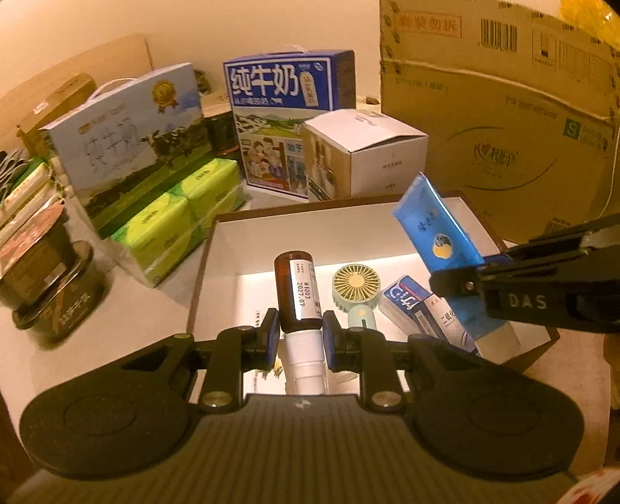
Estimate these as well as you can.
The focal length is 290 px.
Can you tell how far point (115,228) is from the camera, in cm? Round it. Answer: 39 centimeters.
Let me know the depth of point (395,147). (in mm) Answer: 335 millimeters.
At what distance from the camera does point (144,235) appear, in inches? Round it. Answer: 15 inches.
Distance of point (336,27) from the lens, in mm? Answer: 839 millimeters.
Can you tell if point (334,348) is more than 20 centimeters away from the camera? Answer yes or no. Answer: No.
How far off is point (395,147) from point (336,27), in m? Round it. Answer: 0.85 meters.
